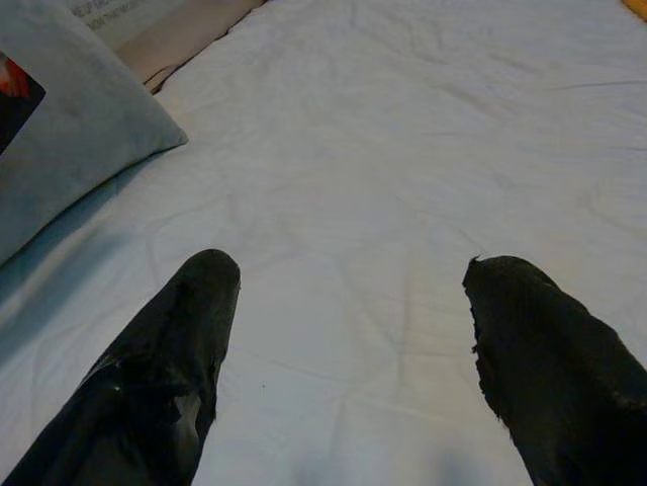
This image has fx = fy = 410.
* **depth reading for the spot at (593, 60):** 52 cm
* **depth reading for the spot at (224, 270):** 10 cm
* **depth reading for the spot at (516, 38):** 60 cm
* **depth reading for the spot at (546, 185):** 36 cm
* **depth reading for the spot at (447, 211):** 34 cm
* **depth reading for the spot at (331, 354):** 26 cm
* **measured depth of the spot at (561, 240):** 31 cm
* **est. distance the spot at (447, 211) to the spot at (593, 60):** 36 cm
